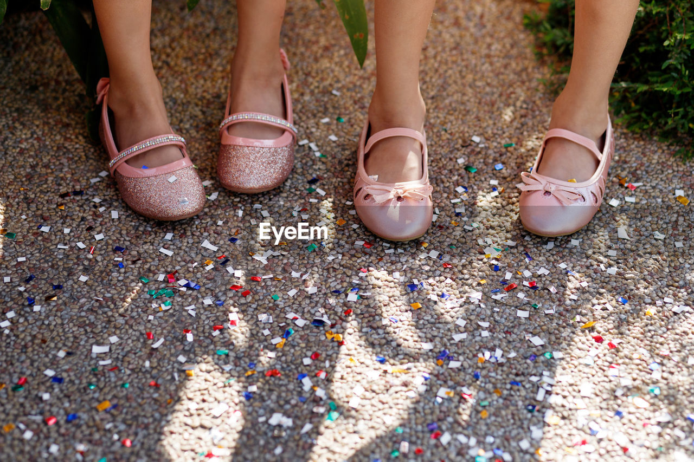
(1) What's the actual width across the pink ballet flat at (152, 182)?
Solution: 0.07 metres
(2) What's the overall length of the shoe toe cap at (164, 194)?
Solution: 0.07 metres
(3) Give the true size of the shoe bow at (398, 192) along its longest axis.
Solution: 0.06 metres
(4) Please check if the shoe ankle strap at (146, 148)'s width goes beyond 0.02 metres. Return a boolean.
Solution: False
